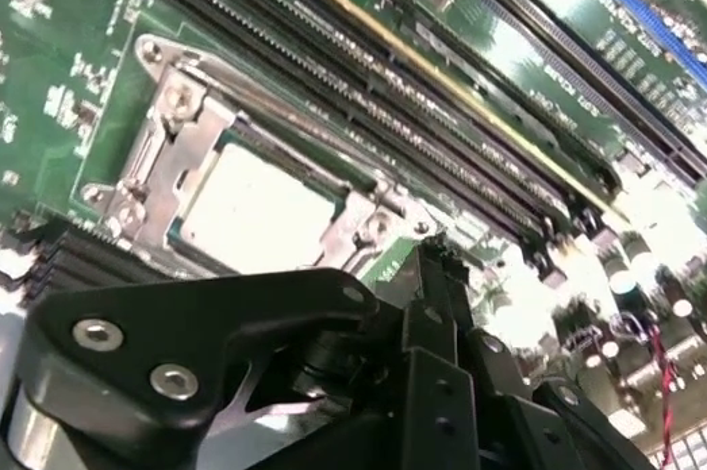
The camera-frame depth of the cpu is 17.0cm.
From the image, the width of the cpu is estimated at 4.2cm.
